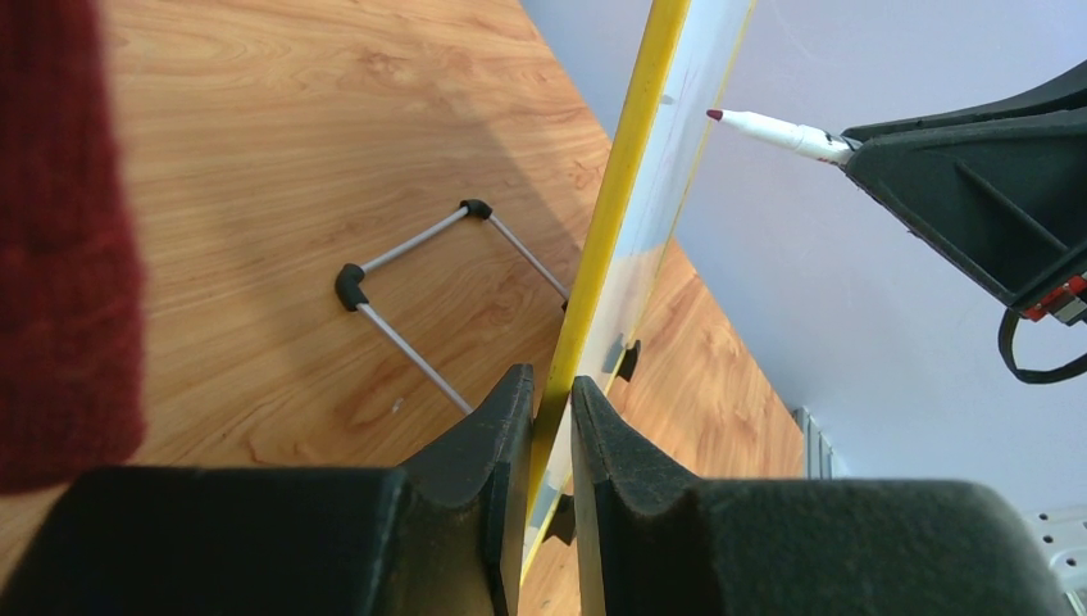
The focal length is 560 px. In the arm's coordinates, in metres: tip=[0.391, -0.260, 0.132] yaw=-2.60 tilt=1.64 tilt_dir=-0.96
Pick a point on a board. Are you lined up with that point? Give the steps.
Board: at (605, 285)
Going straight down, the gripper lands at: (550, 382)
Gap right in the image ~ -0.016 m (measured parallel to the ground, though from here the point appears right of the landing spot)
Gap up in the image ~ -0.001 m
Image right, in the arm's axes = (cos(yaw), sin(yaw)) = (cos(-2.60), sin(-2.60)) = (-0.857, -0.516)
Image up, in the arm's axes = (-sin(yaw), cos(yaw)) = (0.516, -0.857)
Move = gap right * image right + gap up * image up = -0.016 * (-0.857, -0.516) + (-0.001) * (0.516, -0.857) = (0.013, 0.009) m
Goal = tip + move = (0.391, -0.260) + (0.013, 0.009) = (0.404, -0.251) m
Distance to move = sqrt(0.013**2 + 0.009**2) = 0.016 m
Lined up (within 0.02 m)? 0.016 < 0.02, so yes
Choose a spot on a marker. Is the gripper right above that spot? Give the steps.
Marker: at (821, 146)
Going straight down, the gripper lands at: (550, 382)
Gap right in the image ~ 0.048 m
Gap up in the image ~ 0.083 m
Image right, in the arm's axes = (cos(yaw), sin(yaw)) = (cos(-2.60), sin(-2.60)) = (-0.857, -0.516)
Image up, in the arm's axes = (-sin(yaw), cos(yaw)) = (0.516, -0.857)
Move = gap right * image right + gap up * image up = 0.048 * (-0.857, -0.516) + 0.083 * (0.516, -0.857) = (0.002, -0.096) m
Goal = tip + move = (0.391, -0.260) + (0.002, -0.096) = (0.393, -0.356) m
Distance to move = sqrt(0.002**2 + (-0.096)**2) = 0.096 m
Lined up (within 0.02 m)? 0.096 >= 0.02, so no
